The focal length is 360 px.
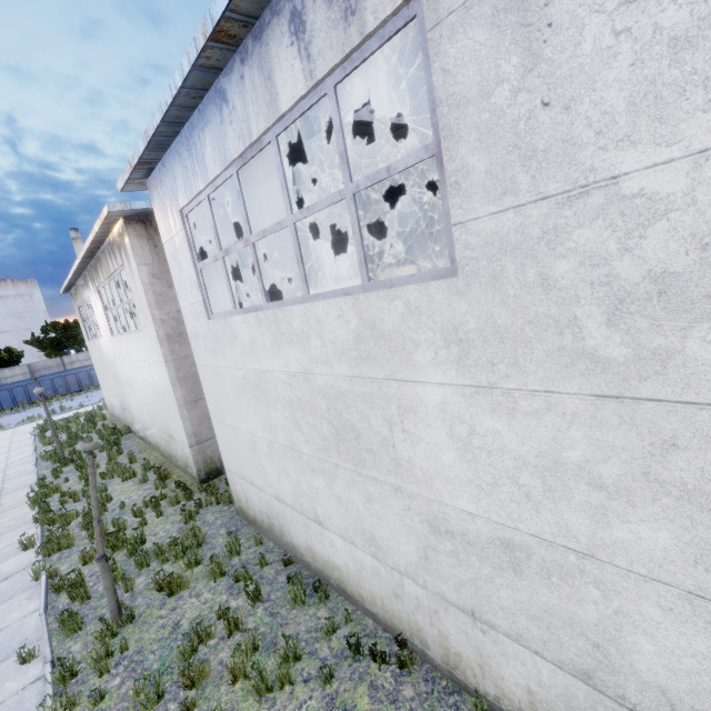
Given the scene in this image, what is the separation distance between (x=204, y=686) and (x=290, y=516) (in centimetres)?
250

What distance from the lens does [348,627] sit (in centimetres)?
543

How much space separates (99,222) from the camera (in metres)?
9.73

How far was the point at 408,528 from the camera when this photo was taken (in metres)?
4.27

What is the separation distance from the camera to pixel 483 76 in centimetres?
244

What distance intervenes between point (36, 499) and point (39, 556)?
3.78 metres

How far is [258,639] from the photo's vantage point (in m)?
5.33

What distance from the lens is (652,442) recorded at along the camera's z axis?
2.29m

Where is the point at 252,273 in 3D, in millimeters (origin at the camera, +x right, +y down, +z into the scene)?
(-2602, -2067, 9000)

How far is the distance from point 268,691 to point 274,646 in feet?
2.20

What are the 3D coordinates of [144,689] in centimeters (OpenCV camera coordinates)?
(-285, 451, 480)

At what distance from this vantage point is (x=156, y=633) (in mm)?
5961

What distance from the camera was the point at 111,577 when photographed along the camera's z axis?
6164 mm

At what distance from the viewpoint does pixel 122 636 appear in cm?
604

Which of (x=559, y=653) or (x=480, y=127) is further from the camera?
(x=559, y=653)

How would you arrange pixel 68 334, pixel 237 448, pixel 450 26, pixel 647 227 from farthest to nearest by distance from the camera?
pixel 68 334
pixel 237 448
pixel 450 26
pixel 647 227

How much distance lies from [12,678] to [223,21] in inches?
383

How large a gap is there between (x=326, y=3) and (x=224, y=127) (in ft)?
7.41

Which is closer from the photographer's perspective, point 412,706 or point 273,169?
point 412,706

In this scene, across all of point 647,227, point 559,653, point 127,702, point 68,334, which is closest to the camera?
point 647,227

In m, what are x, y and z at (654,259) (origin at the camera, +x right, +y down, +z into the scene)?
(1.73, -0.55, 2.05)

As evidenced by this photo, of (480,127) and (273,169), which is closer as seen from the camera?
(480,127)

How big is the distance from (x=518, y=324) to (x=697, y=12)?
1777mm
